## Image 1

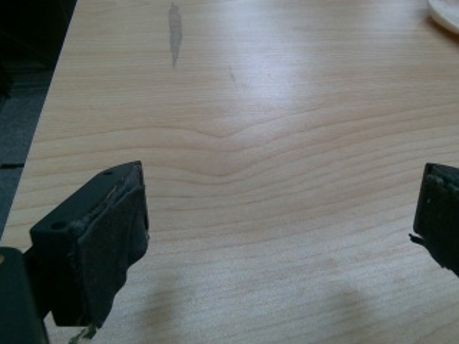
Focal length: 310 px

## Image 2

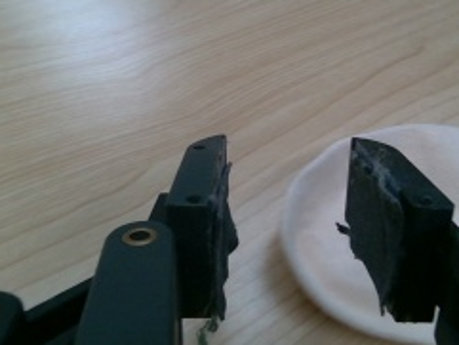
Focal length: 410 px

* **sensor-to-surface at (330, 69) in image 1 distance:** 20 centimetres
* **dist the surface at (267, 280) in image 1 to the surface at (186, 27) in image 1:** 19 centimetres
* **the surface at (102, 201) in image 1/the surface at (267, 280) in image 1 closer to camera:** the surface at (102, 201) in image 1
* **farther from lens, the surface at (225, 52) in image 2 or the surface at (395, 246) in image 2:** the surface at (225, 52) in image 2
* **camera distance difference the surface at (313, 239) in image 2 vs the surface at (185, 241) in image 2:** 6 centimetres
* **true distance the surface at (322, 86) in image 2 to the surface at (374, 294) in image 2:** 10 centimetres
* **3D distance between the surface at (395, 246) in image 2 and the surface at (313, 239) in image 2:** 6 centimetres
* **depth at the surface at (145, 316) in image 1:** 11 centimetres
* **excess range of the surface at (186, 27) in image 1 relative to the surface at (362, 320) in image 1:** 12 centimetres
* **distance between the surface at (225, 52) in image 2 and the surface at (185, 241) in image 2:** 14 centimetres
